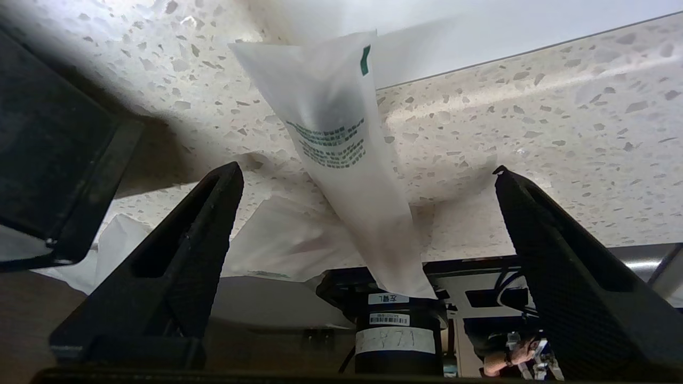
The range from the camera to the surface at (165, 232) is 85 mm.
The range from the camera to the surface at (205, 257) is 90 mm.
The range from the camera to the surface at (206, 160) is 138 mm.
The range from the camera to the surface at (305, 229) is 175 mm.
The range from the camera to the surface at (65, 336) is 61 mm.
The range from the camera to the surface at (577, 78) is 97 mm.
